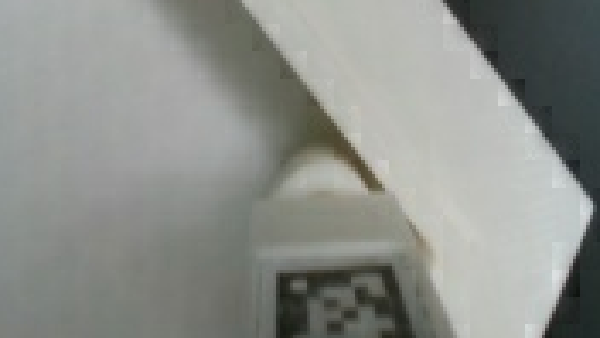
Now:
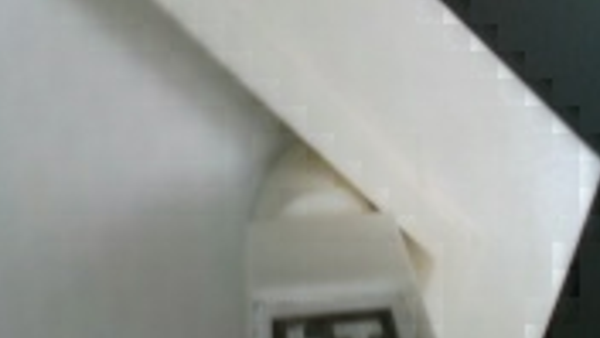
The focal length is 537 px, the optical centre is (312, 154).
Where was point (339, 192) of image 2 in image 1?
[350, 180]
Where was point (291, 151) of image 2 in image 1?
[307, 149]
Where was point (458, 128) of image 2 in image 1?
[463, 134]
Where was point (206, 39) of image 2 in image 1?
out of view
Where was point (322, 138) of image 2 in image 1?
[341, 112]
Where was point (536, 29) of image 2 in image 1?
[534, 99]
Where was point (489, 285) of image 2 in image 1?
[484, 290]
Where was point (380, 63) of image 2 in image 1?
[398, 56]
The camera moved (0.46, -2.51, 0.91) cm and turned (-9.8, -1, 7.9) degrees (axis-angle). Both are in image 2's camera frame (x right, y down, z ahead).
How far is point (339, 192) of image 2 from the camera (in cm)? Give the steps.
In image 1: (350, 180)
Lens distortion: small, but non-square pixels can throw off triangulation
Depth by eye ~ 12.1 cm
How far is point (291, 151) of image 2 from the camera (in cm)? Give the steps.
In image 1: (307, 149)
Lens distortion: small
With the camera's turn undone = (307, 149) rotated by (9.8, 1, -7.9) degrees = (309, 56)
Parallax in y = 56 - 151 = -95 px
Pixels from centre = 56 - 154 = -98 px
Depth = (focal length * move down - pixels from centre * move ahead) / parallax = (537 * (-2.51) - (-98) * 0.91) / (-95) = (-1347.87 - (-89.18)) / (-95) = -1258.69 / (-95) = 13.2 cm
